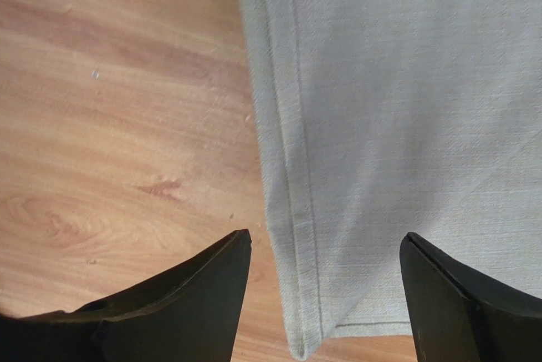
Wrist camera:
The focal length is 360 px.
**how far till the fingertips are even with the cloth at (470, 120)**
5.1 centimetres.

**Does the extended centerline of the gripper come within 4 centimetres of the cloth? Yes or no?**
No.

